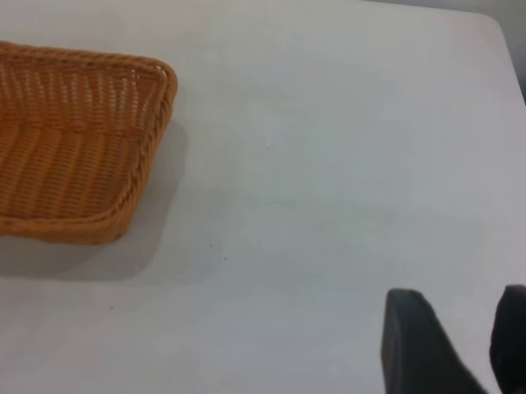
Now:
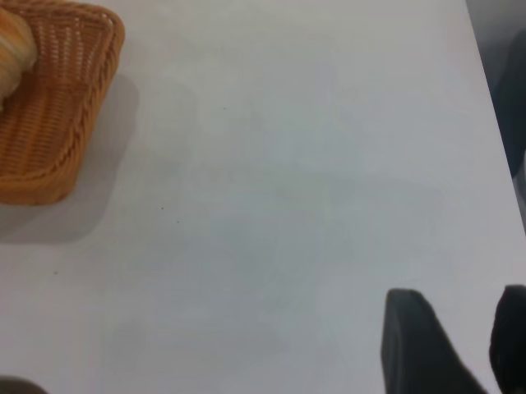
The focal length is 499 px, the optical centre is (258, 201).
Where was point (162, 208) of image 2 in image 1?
[210, 247]
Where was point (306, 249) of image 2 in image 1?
[352, 287]
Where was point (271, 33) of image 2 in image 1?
[313, 76]
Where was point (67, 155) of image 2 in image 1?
[126, 198]
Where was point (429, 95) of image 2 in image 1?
[472, 132]
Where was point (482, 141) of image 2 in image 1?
out of view
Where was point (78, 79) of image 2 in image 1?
[133, 125]
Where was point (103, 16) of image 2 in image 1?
[158, 67]
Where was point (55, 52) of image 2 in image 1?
[112, 101]
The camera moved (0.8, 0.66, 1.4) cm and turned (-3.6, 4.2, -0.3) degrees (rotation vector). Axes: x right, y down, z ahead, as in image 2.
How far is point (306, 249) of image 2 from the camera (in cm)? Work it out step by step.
Match in image 1: (352, 287)
Lens distortion: small
Corrected for the turn = (352, 287) rotated by (3.6, -4.2, 0.3) degrees = (314, 255)
Parallax in x = 314 - 306 = 8 px, too small to triangulate
Estimated depth ~ 45.6 cm
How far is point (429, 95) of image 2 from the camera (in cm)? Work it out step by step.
Match in image 1: (472, 132)
Lens distortion: small
Corrected for the turn = (472, 132) rotated by (3.6, -4.2, 0.3) degrees = (432, 103)
Parallax in y = 103 - 95 = 8 px, too small to triangulate
Estimated depth ~ 57.2 cm
